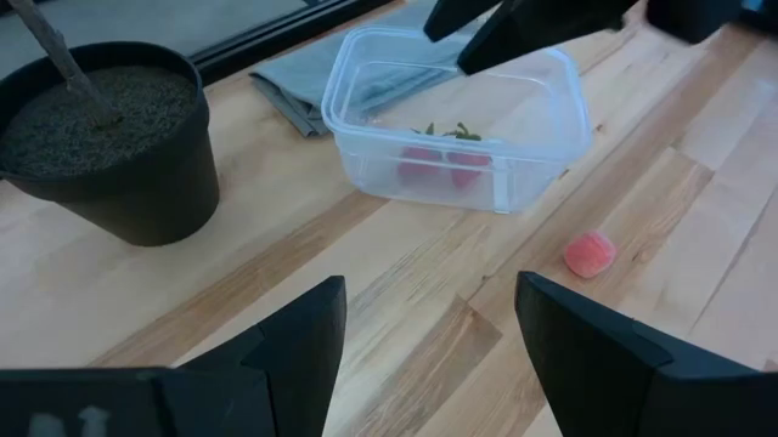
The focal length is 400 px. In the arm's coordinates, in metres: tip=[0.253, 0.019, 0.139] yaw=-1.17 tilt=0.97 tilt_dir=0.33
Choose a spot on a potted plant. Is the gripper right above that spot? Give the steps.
Potted plant: at (106, 153)
Where the gripper would land: (384, 403)
Offset right in the picture: about -0.170 m
Offset up in the picture: about 0.116 m
Picture right, in the arm's axes = (cos(yaw), sin(yaw)) = (cos(-1.17), sin(-1.17)) = (0.390, -0.921)
Picture up, in the arm's axes = (-sin(yaw), cos(yaw)) = (0.921, 0.390)
Move = offset right * picture right + offset up * picture up = -0.170 * (0.390, -0.921) + 0.116 * (0.921, 0.390) = (0.041, 0.202) m
Goal = tip + move = (0.253, 0.019) + (0.041, 0.202) = (0.294, 0.221) m
Length of the move = sqrt(0.041^2 + 0.202^2) = 0.206 m
Lined up (within 0.02 m)? 0.206 >= 0.02, so no
